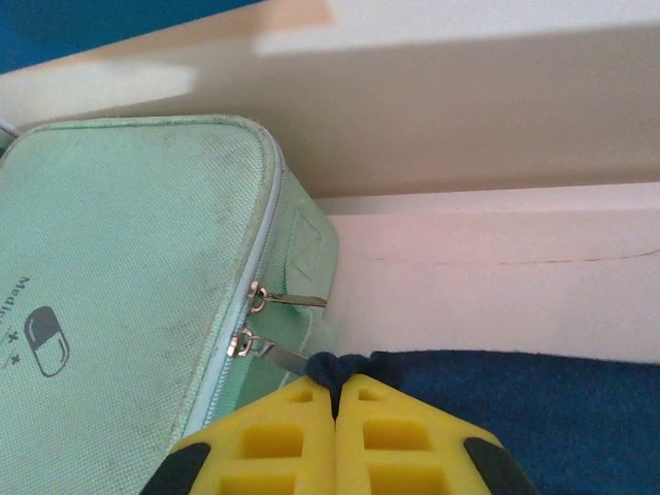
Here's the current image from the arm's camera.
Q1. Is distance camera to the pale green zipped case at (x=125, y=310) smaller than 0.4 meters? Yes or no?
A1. yes

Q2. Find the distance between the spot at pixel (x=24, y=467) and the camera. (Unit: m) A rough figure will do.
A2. 0.16

